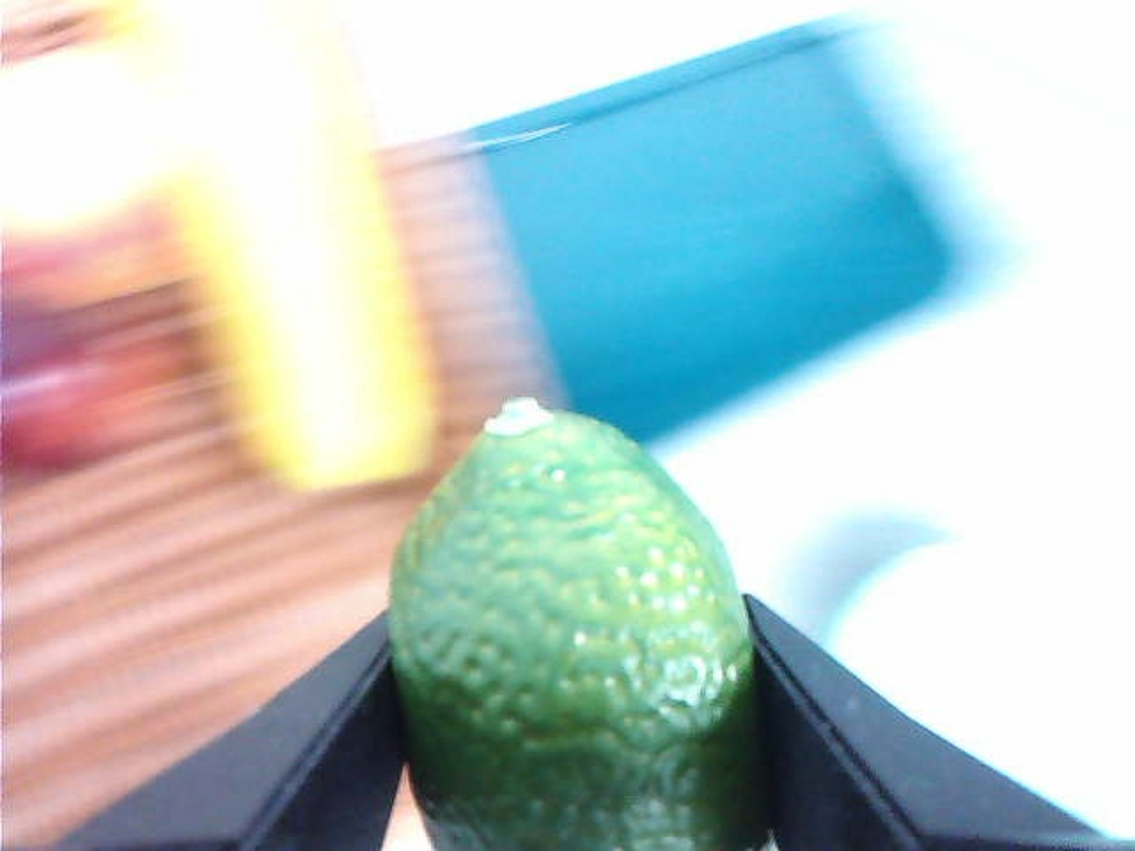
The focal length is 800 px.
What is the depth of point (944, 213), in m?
0.384
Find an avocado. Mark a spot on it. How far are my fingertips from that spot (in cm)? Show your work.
Where the fingertips would meet: pixel (587, 620), depth ≈ 12.3 cm
Avocado: pixel (579, 623), depth ≈ 8.5 cm
Forward = object depth − fingertip depth = 8.5 − 12.3 = -3.8 cm
Right of the fingertips ≈ -0.1 cm
Down from the fingertips ≈ -0.9 cm
Distance = √(forward² + right² + down²) = √((-3.8)² + (-0.1)² + (-0.9)²) = 3.9 cm
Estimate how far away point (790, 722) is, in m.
0.094
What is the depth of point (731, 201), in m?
0.359
